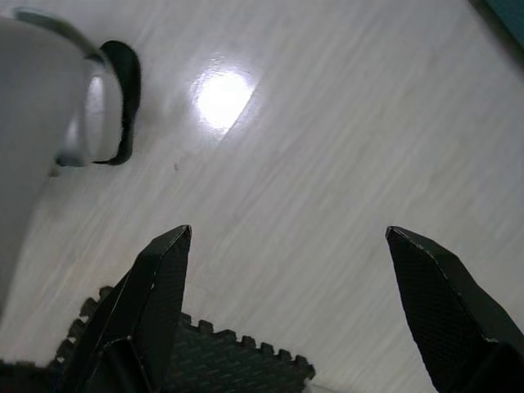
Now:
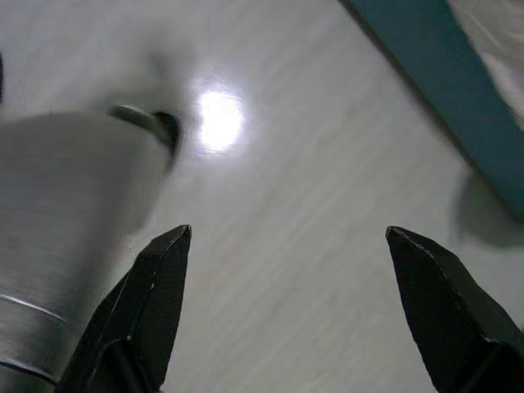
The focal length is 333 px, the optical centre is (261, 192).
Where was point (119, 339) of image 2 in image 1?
on the gripper
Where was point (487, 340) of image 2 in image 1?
on the gripper
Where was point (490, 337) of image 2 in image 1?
on the gripper
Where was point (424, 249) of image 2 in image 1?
on the gripper
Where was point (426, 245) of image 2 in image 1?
on the gripper
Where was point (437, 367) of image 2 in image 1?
on the gripper
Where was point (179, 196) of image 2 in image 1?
[247, 159]
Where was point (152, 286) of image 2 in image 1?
on the gripper
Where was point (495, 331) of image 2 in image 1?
on the gripper
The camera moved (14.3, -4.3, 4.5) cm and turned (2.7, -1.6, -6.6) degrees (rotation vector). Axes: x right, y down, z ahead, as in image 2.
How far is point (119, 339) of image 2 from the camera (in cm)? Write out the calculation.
In image 1: it moves with the camera, so can't triangulate
Depth ≈ 6.5 cm
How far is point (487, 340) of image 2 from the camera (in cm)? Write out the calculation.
In image 1: it moves with the camera, so can't triangulate
Depth ≈ 6.3 cm
